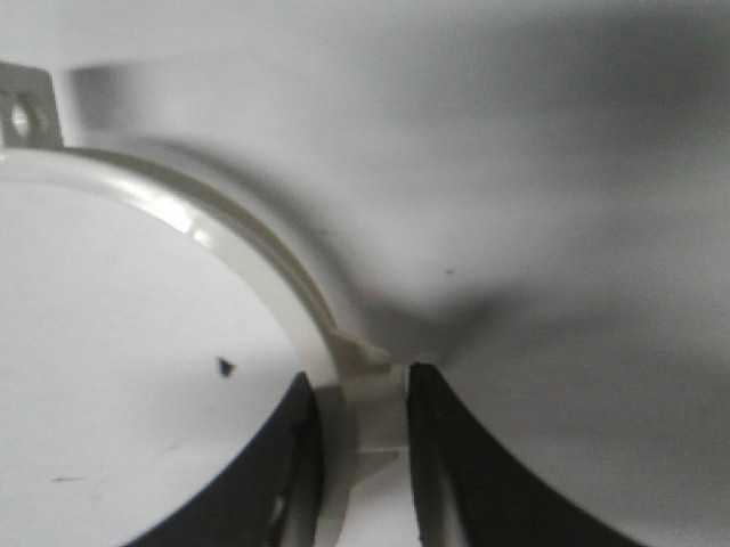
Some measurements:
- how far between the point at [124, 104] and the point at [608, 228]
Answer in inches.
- ~4.3in
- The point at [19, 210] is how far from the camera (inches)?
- ~5.1in
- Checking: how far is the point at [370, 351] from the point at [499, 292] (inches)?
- ~1.4in
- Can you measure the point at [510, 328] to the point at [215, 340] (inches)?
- ~2.8in
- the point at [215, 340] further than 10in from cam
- no
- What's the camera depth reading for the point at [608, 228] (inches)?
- ~4.9in
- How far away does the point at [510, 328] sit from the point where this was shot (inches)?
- ~5.1in
